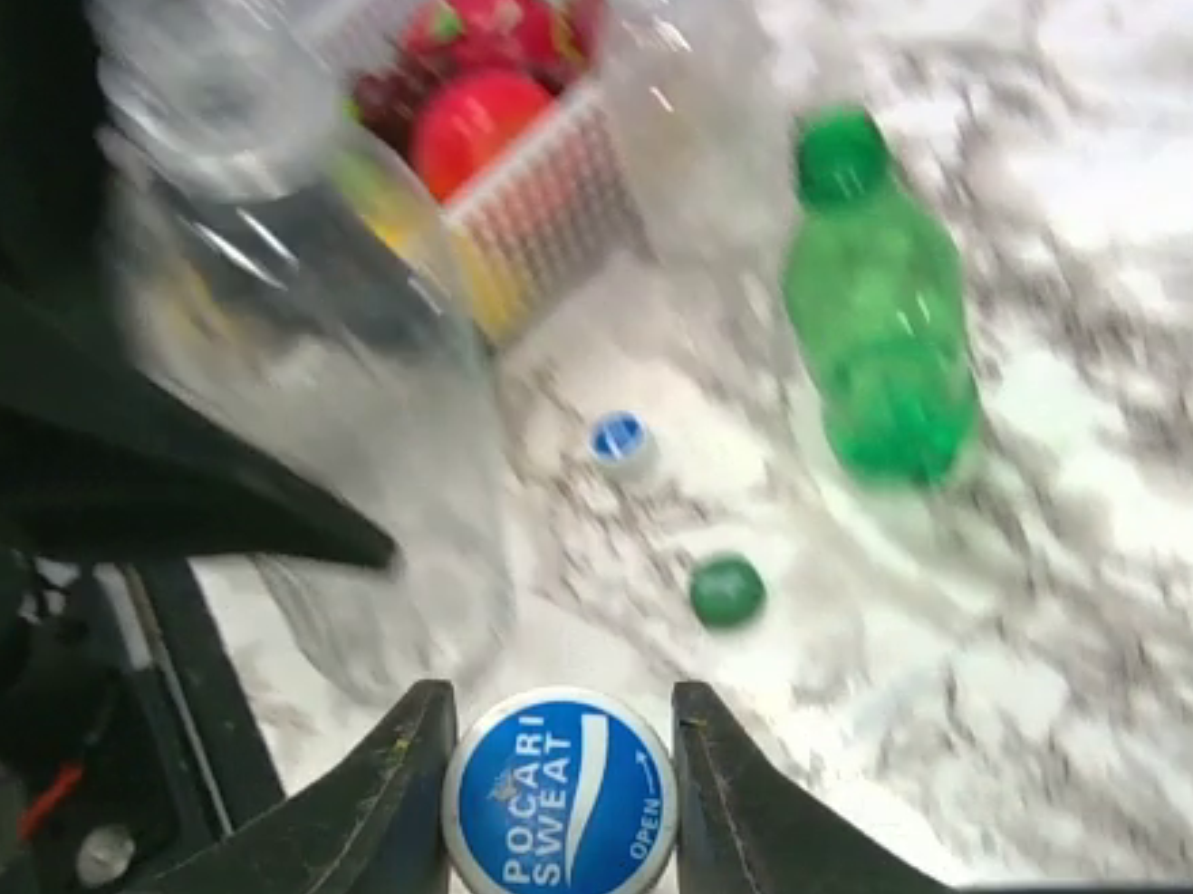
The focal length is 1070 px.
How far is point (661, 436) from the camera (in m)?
0.501
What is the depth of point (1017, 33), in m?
0.563
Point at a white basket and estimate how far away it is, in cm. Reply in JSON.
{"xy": [544, 216], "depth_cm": 53.2}
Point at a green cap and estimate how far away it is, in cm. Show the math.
Location: (841, 148)
Opposite edges: (832, 109), (850, 200)
Apparent span = sqrt((850 - 832)^2 + (200 - 109)^2) = 93 px
True span: about 2.9 cm
Depth = focal length * true span / apparent span = 1070 * 2.9 / 93 = 33.4 cm
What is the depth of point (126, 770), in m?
0.505
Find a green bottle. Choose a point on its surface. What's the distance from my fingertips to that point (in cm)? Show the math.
Where the fingertips would meet: at (566, 709), depth: about 14.9 cm
Green bottle: at (870, 264), depth: about 34.6 cm
Forward = object depth - fingertip depth = 34.6 - 14.9 = 19.7 cm
Right of the fingertips: about 9.1 cm
Down from the fingertips: about -11.8 cm
Straight-line distance = sqrt(forward^2 + right^2 + down^2) = sqrt(19.7^2 + 9.1^2 + (-11.8)^2) = 24.7 cm
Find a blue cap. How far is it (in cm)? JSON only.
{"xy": [558, 813], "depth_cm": 12.4}
